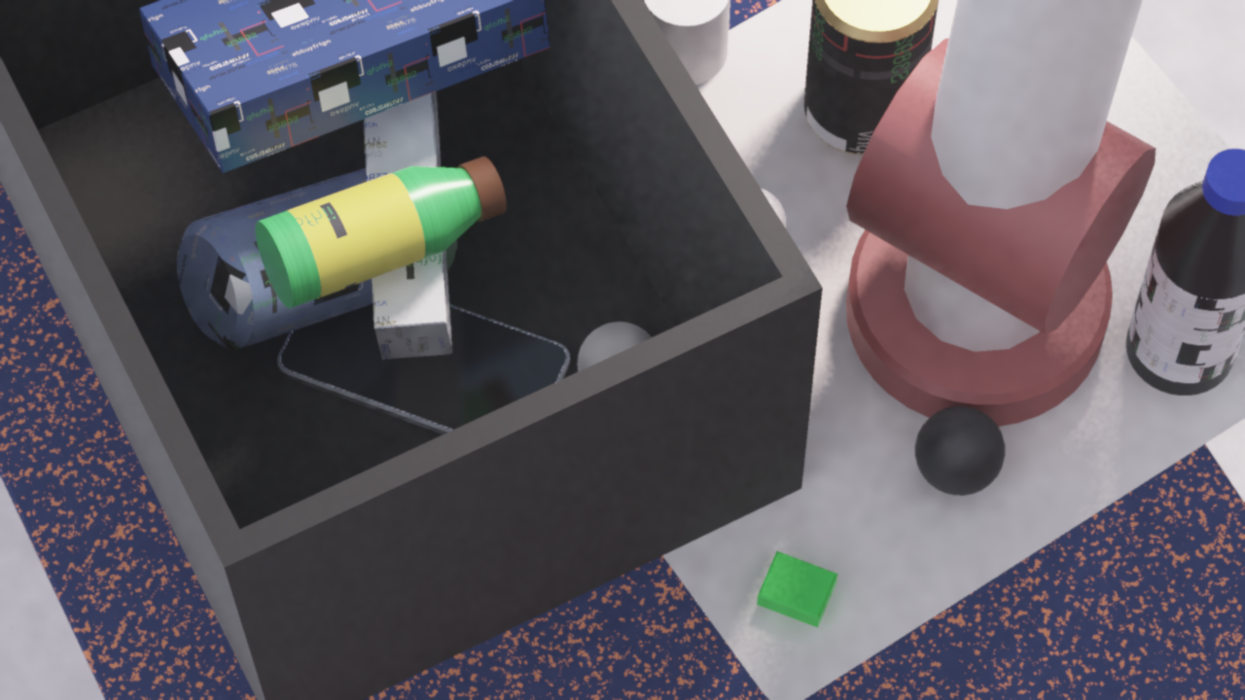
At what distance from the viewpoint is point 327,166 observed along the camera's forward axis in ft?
5.566

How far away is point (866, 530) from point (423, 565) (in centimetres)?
26.3

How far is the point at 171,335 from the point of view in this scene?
1649 millimetres

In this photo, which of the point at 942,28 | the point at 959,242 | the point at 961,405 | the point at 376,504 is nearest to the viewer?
the point at 376,504

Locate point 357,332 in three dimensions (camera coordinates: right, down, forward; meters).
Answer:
(-0.141, -0.009, 1.640)

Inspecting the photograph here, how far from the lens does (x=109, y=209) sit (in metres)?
1.685

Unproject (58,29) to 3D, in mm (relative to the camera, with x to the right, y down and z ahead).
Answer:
(-300, -171, 1643)

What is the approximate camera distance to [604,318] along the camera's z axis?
165.2 centimetres

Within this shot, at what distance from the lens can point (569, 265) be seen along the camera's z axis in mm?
1667

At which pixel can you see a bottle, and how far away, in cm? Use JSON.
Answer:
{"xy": [374, 227], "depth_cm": 150.0}

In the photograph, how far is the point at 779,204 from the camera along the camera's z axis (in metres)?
1.652

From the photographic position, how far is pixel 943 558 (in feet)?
5.216

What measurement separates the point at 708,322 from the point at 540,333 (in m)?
0.257

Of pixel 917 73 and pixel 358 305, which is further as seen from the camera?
pixel 358 305

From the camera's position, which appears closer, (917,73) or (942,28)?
(917,73)

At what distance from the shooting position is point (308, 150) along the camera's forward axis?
1702 millimetres

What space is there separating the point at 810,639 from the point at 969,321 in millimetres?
182

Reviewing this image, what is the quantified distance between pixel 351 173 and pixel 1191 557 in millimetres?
480
